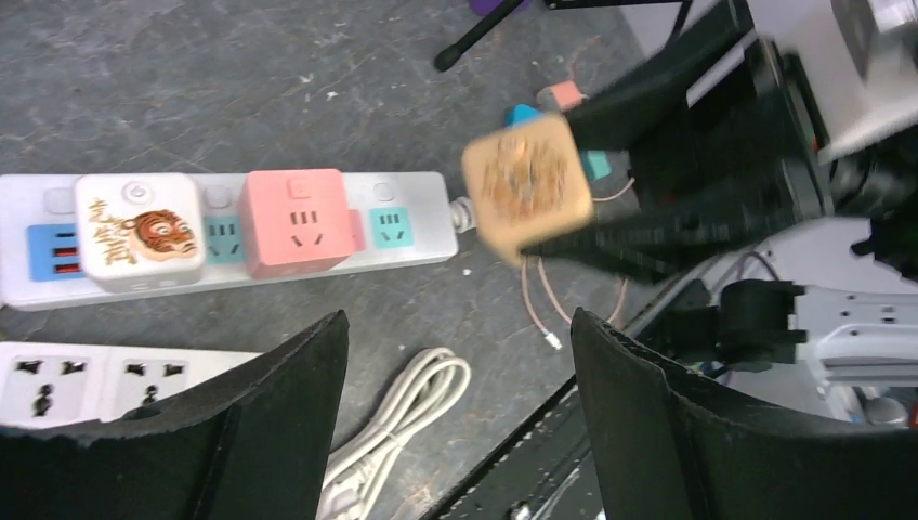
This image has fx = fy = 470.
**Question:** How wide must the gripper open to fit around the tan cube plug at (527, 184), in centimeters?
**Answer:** 5.4

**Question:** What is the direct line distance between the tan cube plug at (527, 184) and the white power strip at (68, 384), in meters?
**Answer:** 0.278

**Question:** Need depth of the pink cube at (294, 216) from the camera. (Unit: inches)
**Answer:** 11.4

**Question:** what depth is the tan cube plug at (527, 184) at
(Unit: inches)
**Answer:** 8.9

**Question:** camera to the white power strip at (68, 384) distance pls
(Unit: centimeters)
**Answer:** 26.3

